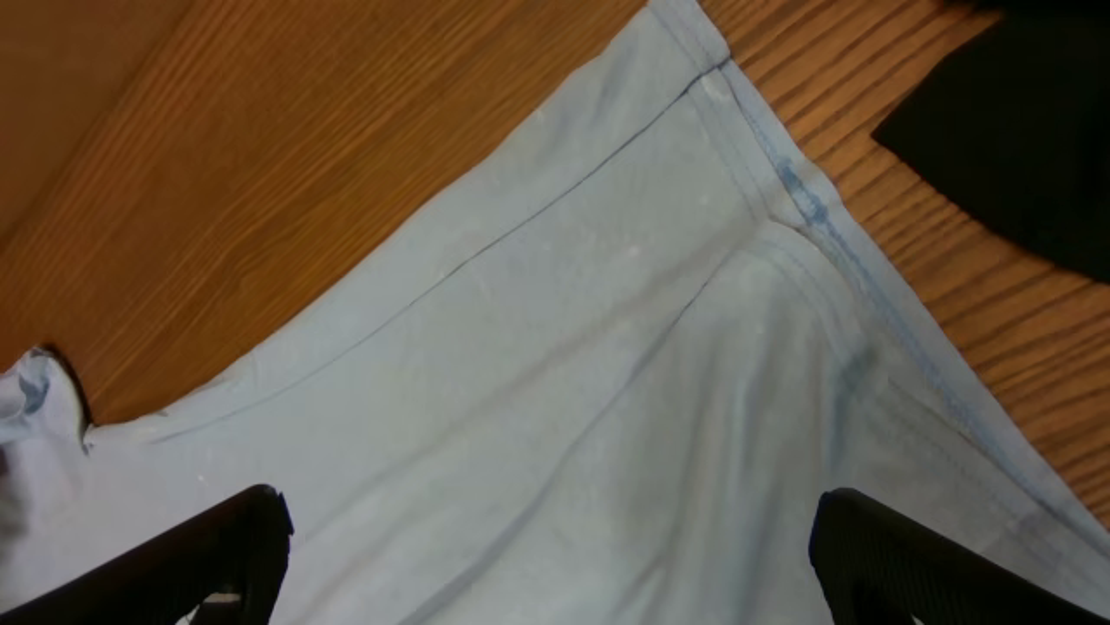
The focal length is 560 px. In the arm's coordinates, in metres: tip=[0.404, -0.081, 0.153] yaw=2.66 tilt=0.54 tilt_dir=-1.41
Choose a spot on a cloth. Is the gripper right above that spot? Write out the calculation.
Cloth: pixel (630, 353)
Going straight down, the gripper lands at: (676, 390)
Error right in the image ≈ -0.020 m
Error up in the image ≈ 0.015 m
Image right, in the arm's axes = (cos(yaw), sin(yaw)) = (cos(2.66), sin(2.66)) = (-0.886, 0.463)
Image up, in the arm's axes = (-sin(yaw), cos(yaw)) = (-0.463, -0.886)
Move = error right × image right + error up × image up = -0.020 × (-0.886, 0.463) + 0.015 × (-0.463, -0.886) = (0.011, -0.023) m
Goal = tip + move = (0.404, -0.081) + (0.011, -0.023) = (0.415, -0.104) m
Distance to move = √(0.011² + (-0.023)²) = 0.025 m
Lined up (within 0.02 m)? 0.025 ≥ 0.02, so no
